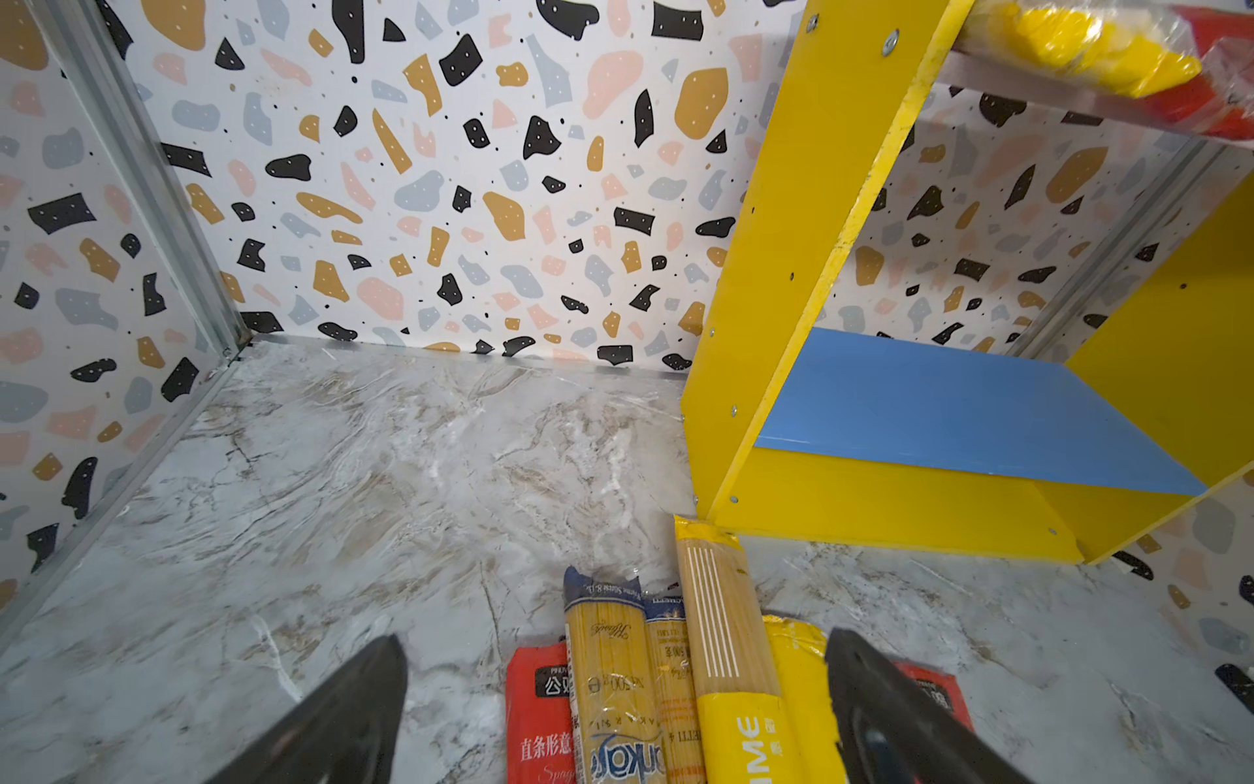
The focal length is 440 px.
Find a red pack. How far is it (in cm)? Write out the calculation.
Position in the image: (537, 676)
Edge pixels: (507, 714), (570, 713)
Apparent size = √((570 - 507)² + (714 - 713)²) = 63 px
True size ≈ 4.6 cm
Distance from the camera = focal length · true size / apparent size = 440 · 4.6 / 63 = 32.1 cm
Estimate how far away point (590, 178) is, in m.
0.52
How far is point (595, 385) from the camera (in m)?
0.63
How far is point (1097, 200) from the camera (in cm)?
58.3
